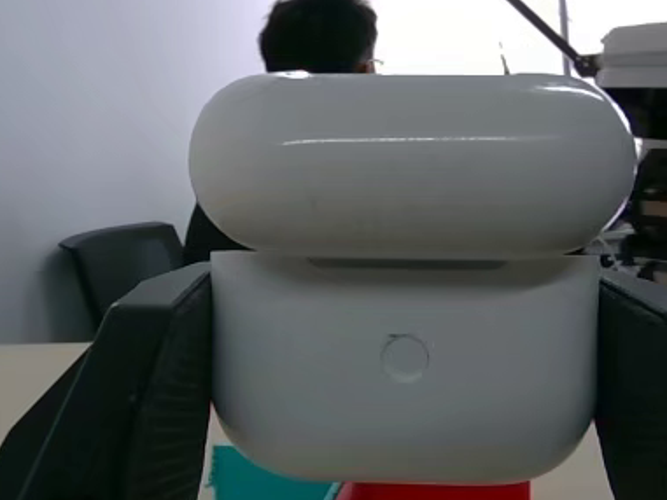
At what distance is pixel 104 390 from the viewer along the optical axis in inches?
2.66

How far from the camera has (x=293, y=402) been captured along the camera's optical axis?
88 millimetres

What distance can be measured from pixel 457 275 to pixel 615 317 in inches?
0.82

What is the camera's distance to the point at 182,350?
8.1cm

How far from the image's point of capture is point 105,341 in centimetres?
7.5

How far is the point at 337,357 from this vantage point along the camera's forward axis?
3.41 inches

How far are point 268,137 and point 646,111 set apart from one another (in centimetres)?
20.0

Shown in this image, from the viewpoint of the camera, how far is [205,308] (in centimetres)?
9.1

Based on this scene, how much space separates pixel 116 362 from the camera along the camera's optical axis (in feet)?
0.235

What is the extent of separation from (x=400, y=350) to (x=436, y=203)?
20 mm

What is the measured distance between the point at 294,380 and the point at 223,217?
0.022 meters

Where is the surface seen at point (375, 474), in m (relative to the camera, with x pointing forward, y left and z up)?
(0.088, -0.005, -0.029)

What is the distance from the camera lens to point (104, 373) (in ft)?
0.230

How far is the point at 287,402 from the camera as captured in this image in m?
0.088

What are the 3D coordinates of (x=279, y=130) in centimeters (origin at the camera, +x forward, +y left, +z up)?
(8.0, 0.6, 1.4)

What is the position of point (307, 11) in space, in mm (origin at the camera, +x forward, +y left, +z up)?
(951, 36, 330)

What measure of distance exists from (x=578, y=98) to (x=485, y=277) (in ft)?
0.078
